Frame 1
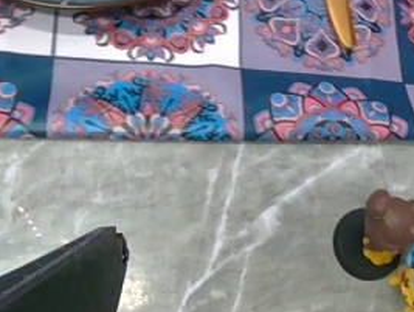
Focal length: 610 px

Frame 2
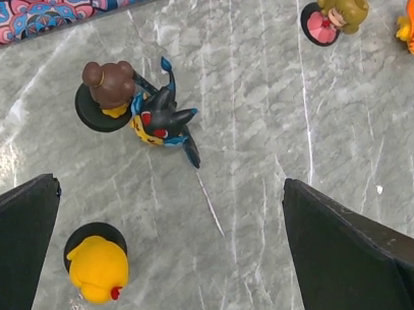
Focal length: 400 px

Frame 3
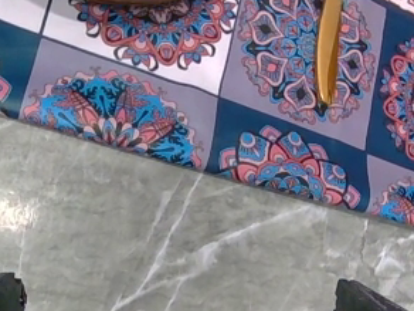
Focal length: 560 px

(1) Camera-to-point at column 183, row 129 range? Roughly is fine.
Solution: The depth is 14 in.
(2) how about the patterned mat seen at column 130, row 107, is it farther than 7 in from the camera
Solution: Yes
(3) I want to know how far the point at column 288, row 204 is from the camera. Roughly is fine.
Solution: Depth: 15 in.
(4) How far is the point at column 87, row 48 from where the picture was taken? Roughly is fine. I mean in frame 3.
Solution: Looks like 14 in.
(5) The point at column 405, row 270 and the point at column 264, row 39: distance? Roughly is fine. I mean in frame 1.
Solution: Around 7 in, point to point.
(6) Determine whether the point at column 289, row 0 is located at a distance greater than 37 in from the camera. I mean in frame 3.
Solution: No
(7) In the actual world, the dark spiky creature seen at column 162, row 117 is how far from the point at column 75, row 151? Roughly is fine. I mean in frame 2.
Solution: ~3 in
